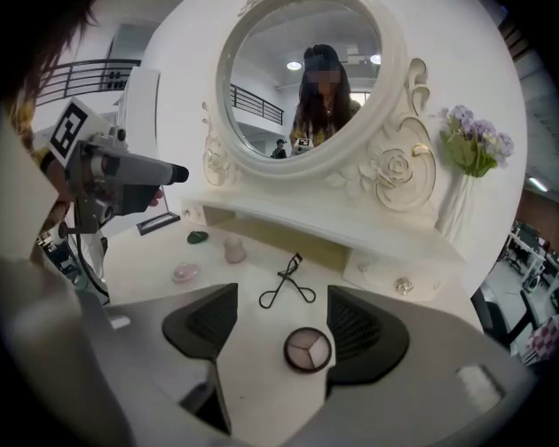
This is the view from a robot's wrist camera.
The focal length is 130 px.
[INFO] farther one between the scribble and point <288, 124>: No scribble visible
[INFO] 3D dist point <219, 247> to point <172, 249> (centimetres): 12
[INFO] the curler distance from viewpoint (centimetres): 21
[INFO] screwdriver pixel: Not found
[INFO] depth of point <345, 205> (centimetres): 27
